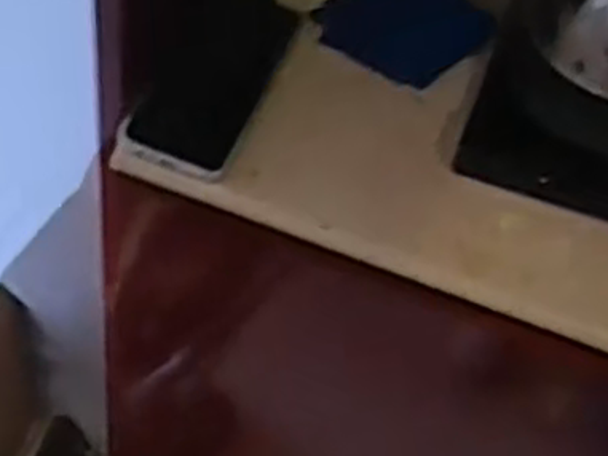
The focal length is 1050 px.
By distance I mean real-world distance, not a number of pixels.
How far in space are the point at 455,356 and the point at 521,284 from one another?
86.9cm

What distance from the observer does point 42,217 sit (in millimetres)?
714

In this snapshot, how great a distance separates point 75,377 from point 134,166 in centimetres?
87.0

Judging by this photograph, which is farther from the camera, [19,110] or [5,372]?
[5,372]

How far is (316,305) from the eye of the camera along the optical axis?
1.552 meters

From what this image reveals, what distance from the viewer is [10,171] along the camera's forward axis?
71.2 cm

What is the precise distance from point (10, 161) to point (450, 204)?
0.981 ft

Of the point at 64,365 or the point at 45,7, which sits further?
the point at 64,365

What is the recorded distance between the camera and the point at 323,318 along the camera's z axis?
1.559m

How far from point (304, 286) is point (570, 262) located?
2.796 feet

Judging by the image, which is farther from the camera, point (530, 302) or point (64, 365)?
point (64, 365)

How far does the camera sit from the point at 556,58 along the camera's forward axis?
28.83 inches

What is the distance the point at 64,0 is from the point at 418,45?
0.844 feet

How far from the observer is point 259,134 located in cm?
72.7

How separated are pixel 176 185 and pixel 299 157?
0.085 meters

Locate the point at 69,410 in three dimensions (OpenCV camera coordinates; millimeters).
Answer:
(-350, 273, 1526)

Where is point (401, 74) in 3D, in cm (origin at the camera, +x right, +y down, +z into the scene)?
(6.8, -11.1, 79.0)

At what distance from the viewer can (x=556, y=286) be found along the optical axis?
70.1cm

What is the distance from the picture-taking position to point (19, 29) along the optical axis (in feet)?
2.418

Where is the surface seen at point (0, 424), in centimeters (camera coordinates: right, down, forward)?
(-43.8, 28.5, 146.3)

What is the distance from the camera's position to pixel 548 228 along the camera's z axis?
0.719 meters
